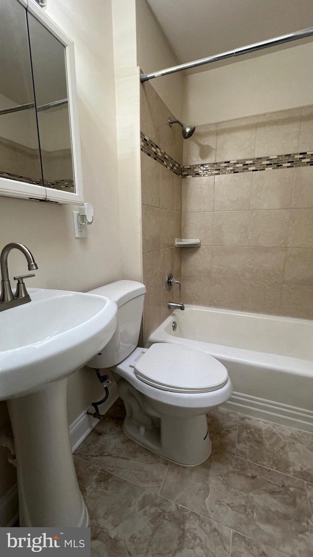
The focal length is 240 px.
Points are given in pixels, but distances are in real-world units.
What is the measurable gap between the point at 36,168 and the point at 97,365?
87 centimetres

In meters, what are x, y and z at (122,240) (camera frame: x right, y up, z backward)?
(-0.21, 0.24, -1.46)

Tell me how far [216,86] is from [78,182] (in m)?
1.52

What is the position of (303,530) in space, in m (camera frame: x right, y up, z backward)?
(0.54, -0.92, -0.87)

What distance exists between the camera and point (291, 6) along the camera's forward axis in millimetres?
1314

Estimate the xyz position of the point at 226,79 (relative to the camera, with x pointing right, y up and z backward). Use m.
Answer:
(0.52, 1.47, -1.75)

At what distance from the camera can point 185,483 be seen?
103 centimetres

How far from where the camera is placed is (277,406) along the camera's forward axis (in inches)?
51.7

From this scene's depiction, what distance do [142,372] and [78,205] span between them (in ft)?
2.58

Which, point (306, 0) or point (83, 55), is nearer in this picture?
point (83, 55)

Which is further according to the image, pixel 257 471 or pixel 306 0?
pixel 306 0

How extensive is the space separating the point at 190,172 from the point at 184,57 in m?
0.77

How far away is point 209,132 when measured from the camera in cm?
186

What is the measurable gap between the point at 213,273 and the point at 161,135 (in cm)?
112

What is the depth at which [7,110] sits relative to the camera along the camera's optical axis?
753mm

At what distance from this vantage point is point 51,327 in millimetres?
777

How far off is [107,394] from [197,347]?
22.4 inches

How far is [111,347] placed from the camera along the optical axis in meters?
1.10

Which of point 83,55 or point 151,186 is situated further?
point 151,186

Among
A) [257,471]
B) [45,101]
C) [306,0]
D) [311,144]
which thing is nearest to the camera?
[45,101]

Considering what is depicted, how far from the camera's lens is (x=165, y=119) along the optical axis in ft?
5.27

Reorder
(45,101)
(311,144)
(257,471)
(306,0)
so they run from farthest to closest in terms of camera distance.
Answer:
(311,144) → (306,0) → (257,471) → (45,101)

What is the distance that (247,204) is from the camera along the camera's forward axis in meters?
1.85
